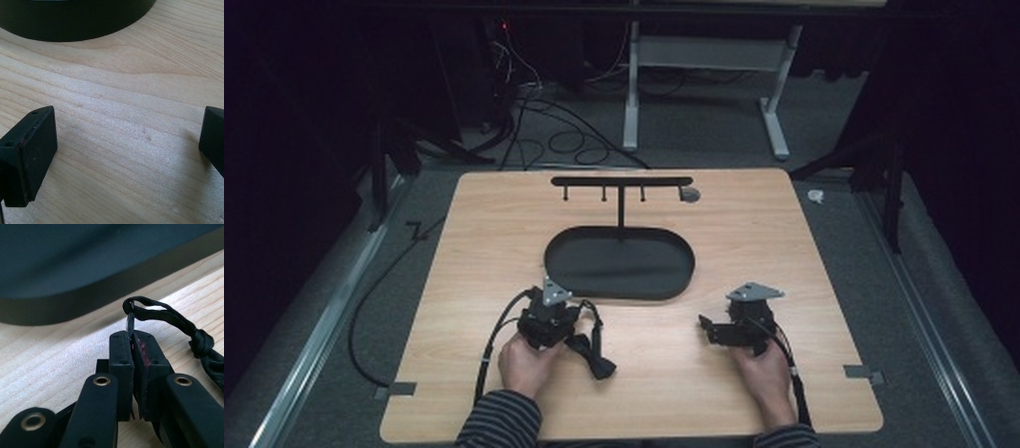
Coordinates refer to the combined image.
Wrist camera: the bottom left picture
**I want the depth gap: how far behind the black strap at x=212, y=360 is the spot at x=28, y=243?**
The camera's distance to the spot at x=28, y=243 is greater than its distance to the black strap at x=212, y=360 by 62 mm.

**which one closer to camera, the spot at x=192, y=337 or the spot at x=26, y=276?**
Comparing how far the spot at x=192, y=337 and the spot at x=26, y=276 are from the camera, the nearer is the spot at x=192, y=337.

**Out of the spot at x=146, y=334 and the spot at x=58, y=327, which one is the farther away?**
Looking at the spot at x=146, y=334 and the spot at x=58, y=327, the one further back is the spot at x=58, y=327.

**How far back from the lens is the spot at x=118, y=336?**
The estimated depth of the spot at x=118, y=336 from the camera is 101 mm.

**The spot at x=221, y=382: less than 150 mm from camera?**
yes

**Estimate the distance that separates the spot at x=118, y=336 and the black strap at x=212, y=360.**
In the real scene, the spot at x=118, y=336 and the black strap at x=212, y=360 are separated by 47 mm, point to point.

